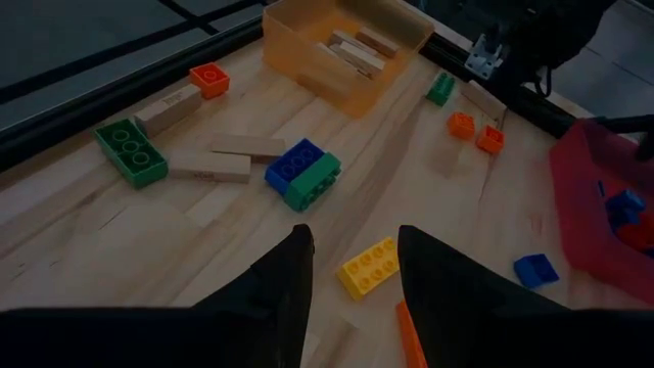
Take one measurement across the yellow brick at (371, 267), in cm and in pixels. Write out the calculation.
Actual span: about 3.2 cm
Edge pixels: (361, 251), (381, 283)
Apparent span = sqrt((381 - 361)^2 + (283 - 251)^2) = 38 px
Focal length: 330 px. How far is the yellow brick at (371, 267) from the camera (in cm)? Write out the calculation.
Depth = focal length * actual span / apparent span = 330 * 3.2 / 38 = 27.8 cm
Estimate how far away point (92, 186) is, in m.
0.286
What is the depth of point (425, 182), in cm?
42.0
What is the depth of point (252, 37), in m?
0.480
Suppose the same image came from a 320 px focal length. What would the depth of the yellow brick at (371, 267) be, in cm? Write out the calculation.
Depth = focal length * actual span / apparent span = 320 * 3.2 / 38 = 26.9 cm
